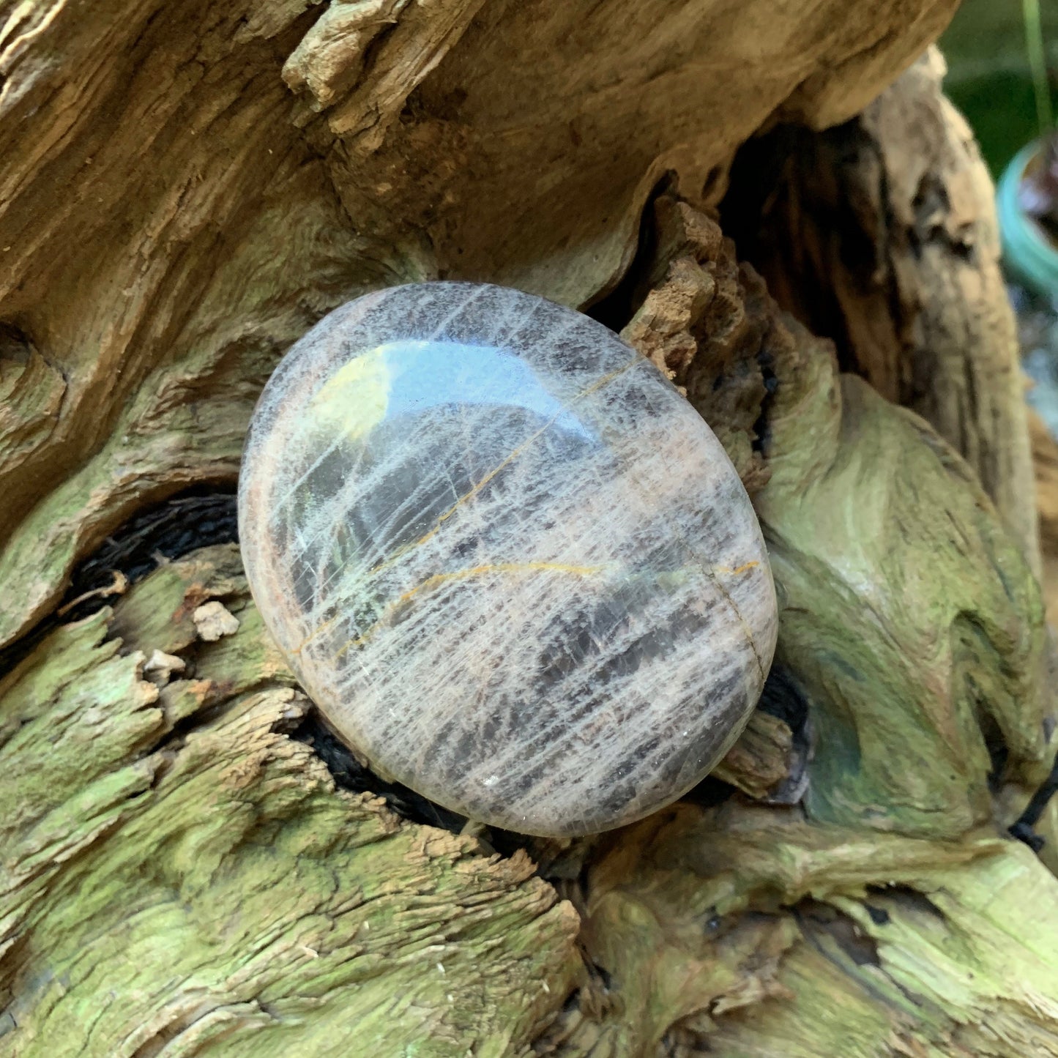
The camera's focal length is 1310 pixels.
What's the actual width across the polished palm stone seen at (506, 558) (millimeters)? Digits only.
51
